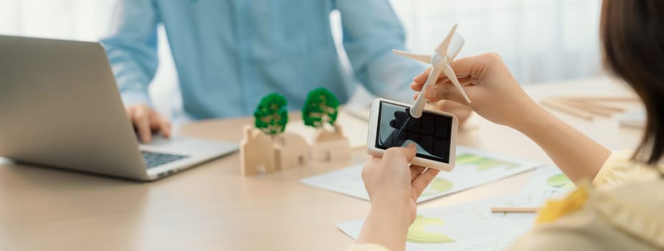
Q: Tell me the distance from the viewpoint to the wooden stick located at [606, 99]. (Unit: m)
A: 2.2 m.
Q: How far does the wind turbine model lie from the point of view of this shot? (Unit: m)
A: 1.4 m.
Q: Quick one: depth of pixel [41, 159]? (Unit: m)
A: 1.8 m.
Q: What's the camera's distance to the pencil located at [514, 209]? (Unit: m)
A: 1.5 m.
